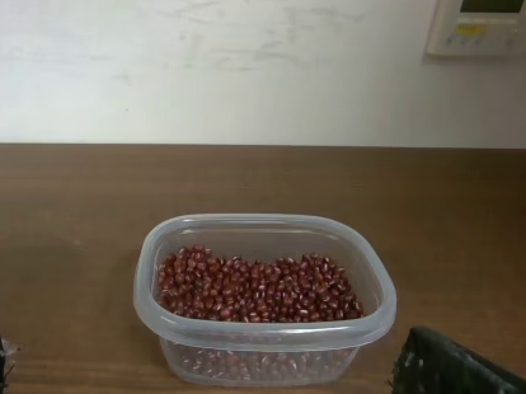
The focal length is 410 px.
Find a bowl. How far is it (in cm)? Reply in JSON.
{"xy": [230, 353], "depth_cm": 24.1}
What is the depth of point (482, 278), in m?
0.378
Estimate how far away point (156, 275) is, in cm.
28.4
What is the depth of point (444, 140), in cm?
64.2
